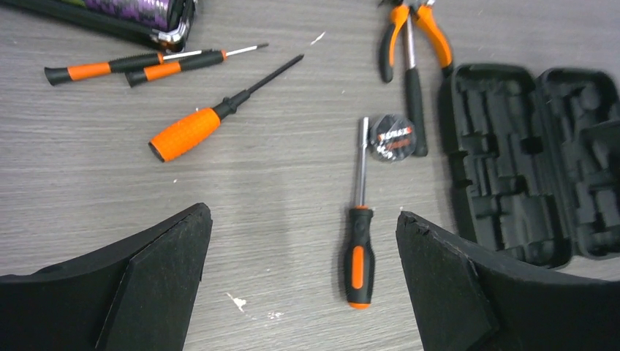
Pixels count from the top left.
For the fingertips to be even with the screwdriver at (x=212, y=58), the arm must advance 20.8 cm.
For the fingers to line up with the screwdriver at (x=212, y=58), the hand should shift 9.3 cm left.
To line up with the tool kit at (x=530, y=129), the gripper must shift right.
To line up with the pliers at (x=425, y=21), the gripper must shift right.
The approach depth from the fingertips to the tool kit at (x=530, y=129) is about 22.6 cm.
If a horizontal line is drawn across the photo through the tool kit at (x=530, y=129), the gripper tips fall below it.
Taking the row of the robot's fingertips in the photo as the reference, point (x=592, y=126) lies above it.
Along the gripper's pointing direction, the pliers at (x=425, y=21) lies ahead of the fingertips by 30.7 cm.
